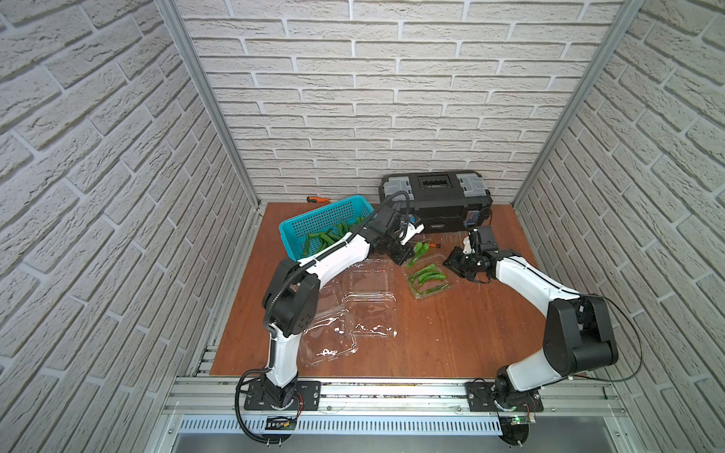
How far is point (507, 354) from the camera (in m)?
0.84
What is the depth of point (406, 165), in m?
1.13
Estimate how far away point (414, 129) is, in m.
1.00
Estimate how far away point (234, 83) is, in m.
0.88
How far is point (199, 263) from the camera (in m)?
0.87
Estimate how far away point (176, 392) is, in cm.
77.5
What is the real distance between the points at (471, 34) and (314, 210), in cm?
75.0
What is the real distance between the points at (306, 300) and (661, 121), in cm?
89.1
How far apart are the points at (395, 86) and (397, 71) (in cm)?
4.5
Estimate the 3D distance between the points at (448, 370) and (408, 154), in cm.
77.7
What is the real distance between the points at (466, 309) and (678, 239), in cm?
54.3
